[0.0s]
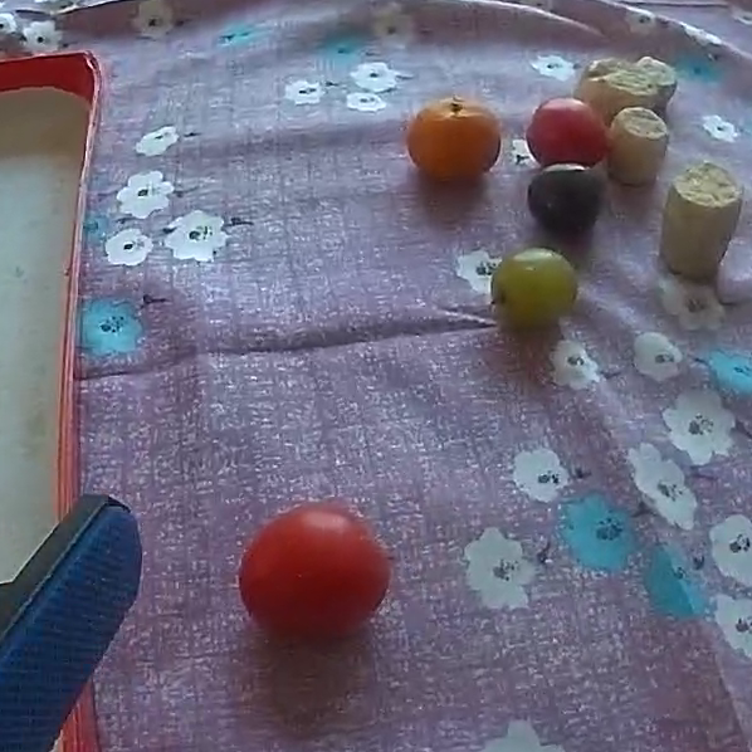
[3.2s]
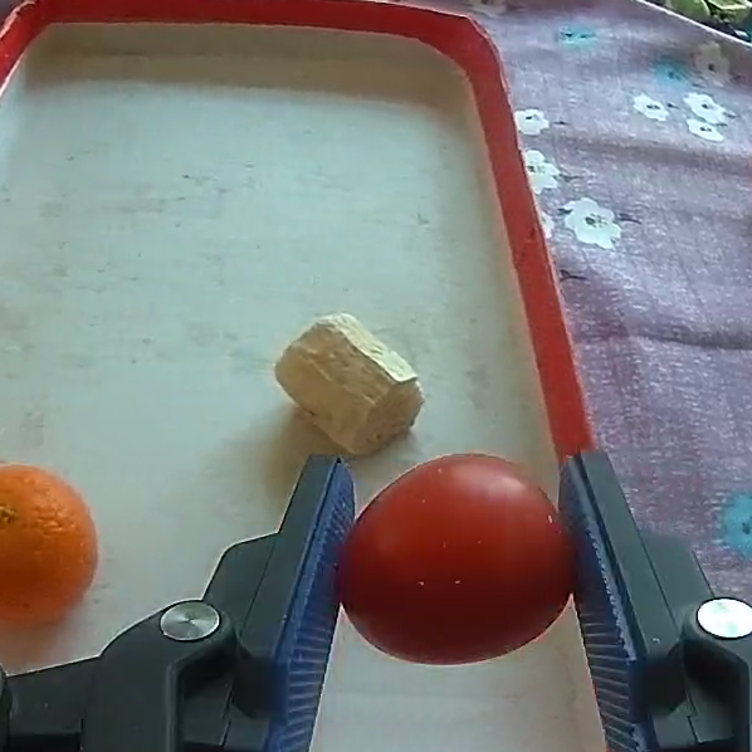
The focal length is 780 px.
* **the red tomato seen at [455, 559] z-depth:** 9.8cm
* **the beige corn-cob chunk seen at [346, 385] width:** 2.9cm
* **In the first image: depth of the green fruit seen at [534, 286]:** 24.1cm
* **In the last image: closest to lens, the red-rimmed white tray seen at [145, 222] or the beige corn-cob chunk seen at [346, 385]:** the beige corn-cob chunk
